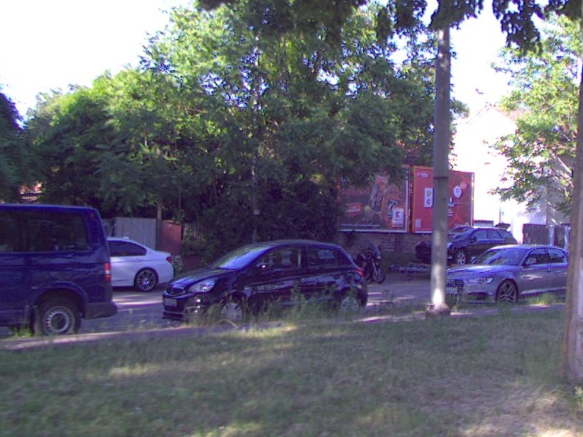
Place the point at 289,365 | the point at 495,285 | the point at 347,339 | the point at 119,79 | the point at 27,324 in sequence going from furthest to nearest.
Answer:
the point at 119,79 > the point at 495,285 > the point at 27,324 > the point at 347,339 > the point at 289,365

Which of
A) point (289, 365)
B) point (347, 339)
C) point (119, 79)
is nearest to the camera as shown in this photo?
point (289, 365)

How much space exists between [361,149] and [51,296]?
504 inches

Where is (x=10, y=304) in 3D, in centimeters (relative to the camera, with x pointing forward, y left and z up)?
(1086, 383, -113)

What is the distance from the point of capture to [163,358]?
7515 mm

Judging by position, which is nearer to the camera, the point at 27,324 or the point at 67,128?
the point at 27,324

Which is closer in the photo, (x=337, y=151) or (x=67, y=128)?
(x=337, y=151)

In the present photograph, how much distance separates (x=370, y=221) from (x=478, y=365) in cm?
2355

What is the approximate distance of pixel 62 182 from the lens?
28136 mm

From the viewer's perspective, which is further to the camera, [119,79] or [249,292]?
[119,79]

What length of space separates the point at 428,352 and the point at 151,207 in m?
19.2

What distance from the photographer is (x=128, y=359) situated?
7.30 meters

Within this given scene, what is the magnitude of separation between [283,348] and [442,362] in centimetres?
161

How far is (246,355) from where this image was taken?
7.62 metres

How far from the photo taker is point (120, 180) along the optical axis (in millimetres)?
23447

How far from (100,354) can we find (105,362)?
249 mm

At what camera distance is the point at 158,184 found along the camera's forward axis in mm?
24807

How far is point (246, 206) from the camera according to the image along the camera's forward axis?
90.7ft

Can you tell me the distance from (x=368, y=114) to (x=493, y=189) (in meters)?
19.1

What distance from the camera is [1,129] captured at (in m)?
24.8

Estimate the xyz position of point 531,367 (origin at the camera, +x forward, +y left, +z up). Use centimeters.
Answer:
(734, -231, -138)

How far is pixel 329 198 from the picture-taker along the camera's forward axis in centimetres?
2922

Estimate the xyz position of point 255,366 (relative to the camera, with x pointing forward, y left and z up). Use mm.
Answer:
(7105, 325, -1304)
